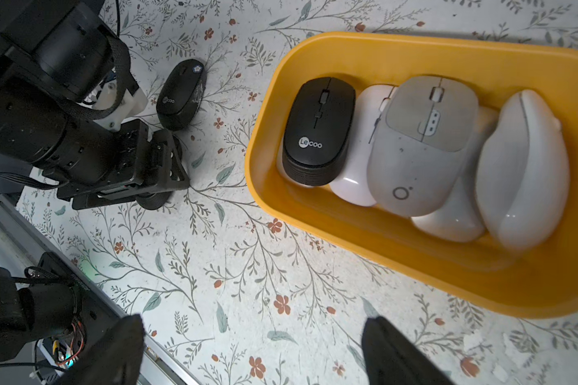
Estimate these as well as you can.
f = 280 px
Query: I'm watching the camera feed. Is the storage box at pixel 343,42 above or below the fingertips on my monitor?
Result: Above.
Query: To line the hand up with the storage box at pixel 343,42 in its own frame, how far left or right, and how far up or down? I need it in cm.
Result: 7.8cm right / 7.5cm up.
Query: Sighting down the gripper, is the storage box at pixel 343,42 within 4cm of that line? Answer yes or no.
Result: No.
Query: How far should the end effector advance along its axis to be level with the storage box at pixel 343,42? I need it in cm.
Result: 21.2cm.
